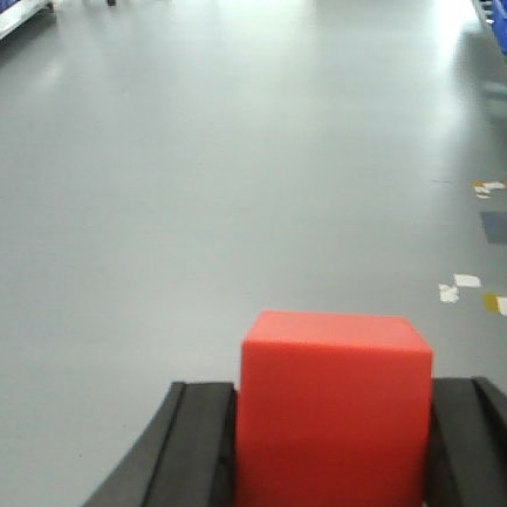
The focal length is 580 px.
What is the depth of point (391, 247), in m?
1.751
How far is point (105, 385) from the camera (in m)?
1.363
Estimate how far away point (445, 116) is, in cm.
240.6
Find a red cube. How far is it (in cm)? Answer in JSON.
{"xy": [335, 395], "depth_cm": 10.4}
